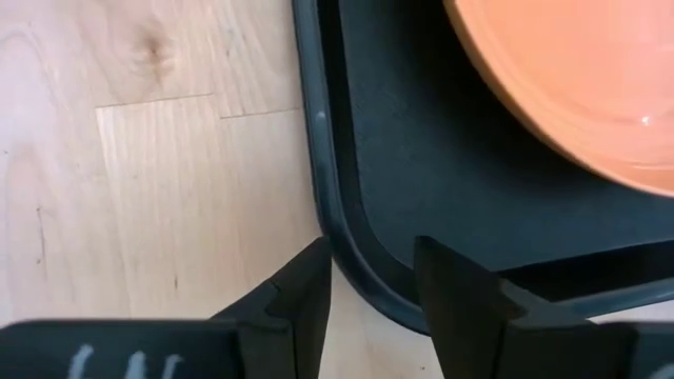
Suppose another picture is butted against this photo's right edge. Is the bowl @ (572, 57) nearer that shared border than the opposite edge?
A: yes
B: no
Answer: A
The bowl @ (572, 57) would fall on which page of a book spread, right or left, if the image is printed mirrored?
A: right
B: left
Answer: B
